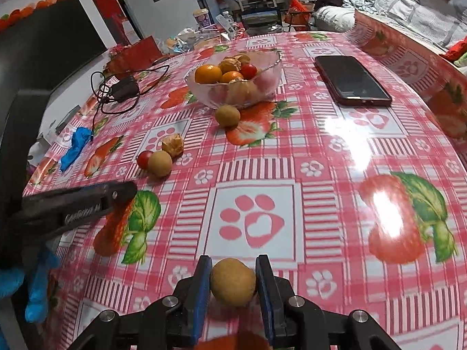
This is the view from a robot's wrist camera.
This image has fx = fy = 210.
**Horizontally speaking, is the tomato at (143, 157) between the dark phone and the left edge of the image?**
yes

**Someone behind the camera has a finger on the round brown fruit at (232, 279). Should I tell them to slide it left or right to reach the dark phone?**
right

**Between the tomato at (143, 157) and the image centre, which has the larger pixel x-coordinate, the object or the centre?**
the centre

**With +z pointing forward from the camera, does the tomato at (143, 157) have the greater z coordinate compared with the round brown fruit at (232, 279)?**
yes

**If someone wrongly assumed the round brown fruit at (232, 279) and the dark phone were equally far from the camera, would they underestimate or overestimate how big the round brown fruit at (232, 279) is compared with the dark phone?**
overestimate

